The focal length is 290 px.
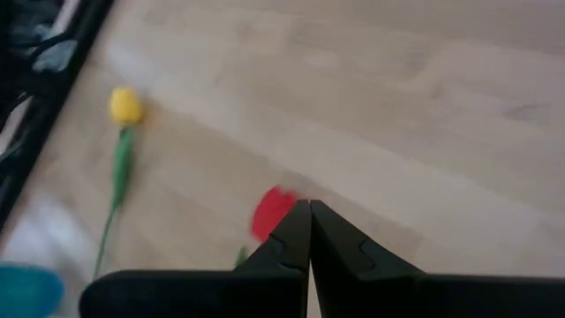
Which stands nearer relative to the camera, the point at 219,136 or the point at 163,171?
the point at 219,136

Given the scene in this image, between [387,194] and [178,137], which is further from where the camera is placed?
[178,137]

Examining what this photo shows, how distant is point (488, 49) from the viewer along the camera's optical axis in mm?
196

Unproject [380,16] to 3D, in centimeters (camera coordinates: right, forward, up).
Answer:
(8.2, 24.1, 12.3)

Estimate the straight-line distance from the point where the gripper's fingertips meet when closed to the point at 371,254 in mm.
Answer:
46

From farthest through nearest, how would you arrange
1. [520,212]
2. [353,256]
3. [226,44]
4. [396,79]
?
[226,44] → [396,79] → [520,212] → [353,256]

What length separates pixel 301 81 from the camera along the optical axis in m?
0.26

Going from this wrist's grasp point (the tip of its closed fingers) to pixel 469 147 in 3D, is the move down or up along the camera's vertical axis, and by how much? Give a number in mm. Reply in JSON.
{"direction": "up", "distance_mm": 27}

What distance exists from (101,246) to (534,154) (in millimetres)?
425

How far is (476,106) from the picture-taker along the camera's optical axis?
192 millimetres

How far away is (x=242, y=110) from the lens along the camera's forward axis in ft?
0.95

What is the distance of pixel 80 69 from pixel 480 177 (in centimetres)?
57.8

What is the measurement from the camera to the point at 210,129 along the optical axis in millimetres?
304

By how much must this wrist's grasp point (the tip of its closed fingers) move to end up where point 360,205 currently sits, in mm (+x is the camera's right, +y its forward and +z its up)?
(47, 104, -15)

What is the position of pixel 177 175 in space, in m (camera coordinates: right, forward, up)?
(-0.116, 0.311, -0.016)

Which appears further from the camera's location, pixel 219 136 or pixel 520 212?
pixel 219 136

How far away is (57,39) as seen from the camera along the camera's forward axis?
1.544 feet

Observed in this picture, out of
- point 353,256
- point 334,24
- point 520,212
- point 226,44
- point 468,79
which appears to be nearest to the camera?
point 353,256

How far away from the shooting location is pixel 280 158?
255mm

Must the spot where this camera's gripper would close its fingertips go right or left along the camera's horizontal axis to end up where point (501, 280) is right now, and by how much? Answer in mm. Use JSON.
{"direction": "right", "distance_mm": 16}

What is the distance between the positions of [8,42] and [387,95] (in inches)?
22.04

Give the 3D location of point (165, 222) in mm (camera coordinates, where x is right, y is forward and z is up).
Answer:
(-127, 304, -66)

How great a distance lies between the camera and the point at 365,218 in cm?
21.0

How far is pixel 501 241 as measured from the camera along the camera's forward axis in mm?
169

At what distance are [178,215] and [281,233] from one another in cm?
25.1

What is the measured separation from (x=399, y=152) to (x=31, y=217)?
1.787ft

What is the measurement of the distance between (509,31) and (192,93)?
29.6 cm
